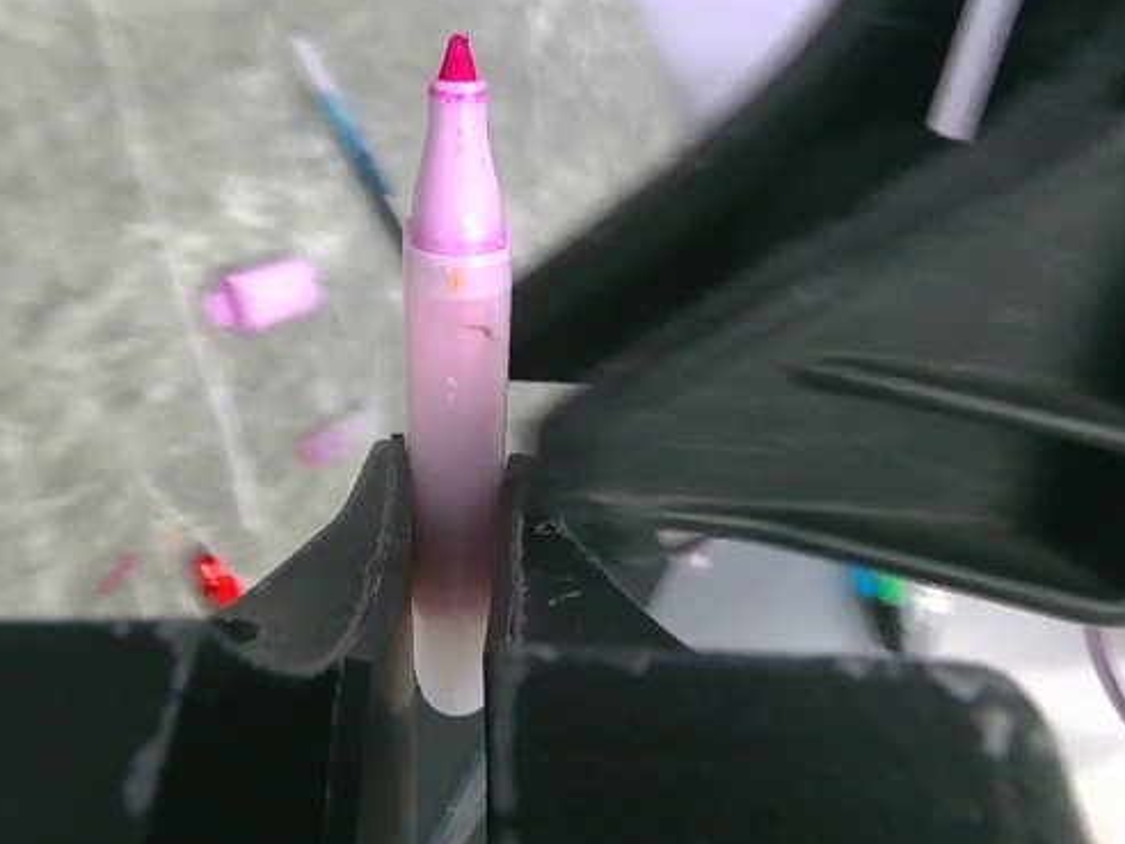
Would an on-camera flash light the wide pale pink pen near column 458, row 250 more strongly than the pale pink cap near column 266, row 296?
yes
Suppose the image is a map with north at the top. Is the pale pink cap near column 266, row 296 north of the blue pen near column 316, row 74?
no
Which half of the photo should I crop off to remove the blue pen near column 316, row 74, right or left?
left
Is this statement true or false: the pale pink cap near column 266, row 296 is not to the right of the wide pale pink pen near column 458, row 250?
true
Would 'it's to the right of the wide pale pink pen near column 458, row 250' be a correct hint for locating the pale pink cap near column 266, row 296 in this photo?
no
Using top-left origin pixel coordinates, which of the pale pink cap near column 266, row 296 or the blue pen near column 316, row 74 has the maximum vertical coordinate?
the pale pink cap
